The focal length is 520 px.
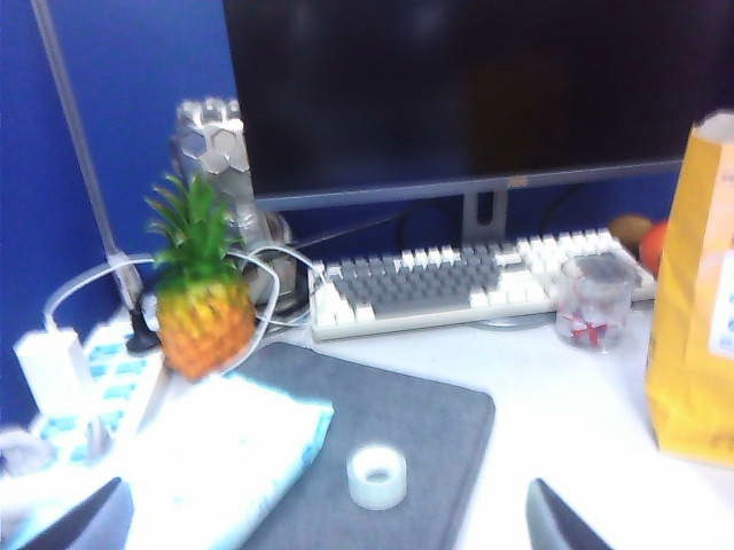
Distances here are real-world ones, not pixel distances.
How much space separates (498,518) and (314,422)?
15.9 centimetres

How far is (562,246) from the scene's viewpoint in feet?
2.383

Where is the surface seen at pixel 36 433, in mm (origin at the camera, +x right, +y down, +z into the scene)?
(-297, 137, 455)

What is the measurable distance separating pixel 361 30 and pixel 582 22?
0.767ft

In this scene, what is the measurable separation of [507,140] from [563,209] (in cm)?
23.0

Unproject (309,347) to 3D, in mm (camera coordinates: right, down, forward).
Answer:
(-80, 84, 612)

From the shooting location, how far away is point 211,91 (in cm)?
63.0

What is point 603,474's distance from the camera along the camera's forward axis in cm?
42.9

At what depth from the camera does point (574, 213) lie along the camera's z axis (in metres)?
0.786

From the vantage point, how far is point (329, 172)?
582 mm

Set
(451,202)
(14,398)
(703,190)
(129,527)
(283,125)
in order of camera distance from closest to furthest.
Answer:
(129,527) → (703,190) → (14,398) → (283,125) → (451,202)

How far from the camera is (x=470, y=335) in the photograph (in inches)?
24.78

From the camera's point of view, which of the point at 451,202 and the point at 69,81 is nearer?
the point at 69,81

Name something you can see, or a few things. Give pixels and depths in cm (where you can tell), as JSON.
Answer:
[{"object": "tape roll", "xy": [379, 477], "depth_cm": 40.1}, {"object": "clear cup", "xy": [596, 299]}, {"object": "apple", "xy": [654, 246]}]

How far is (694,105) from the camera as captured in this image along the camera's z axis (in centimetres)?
61.1

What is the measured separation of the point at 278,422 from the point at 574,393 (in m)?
0.296

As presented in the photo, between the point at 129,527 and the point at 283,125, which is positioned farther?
the point at 283,125

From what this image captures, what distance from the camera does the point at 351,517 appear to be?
14.78 inches
